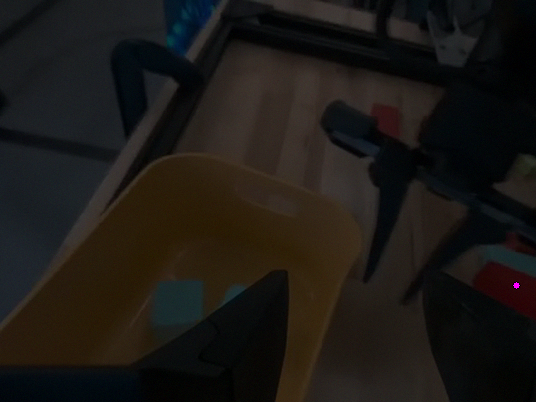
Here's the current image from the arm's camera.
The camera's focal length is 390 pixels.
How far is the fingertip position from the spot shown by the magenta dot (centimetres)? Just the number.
24.5

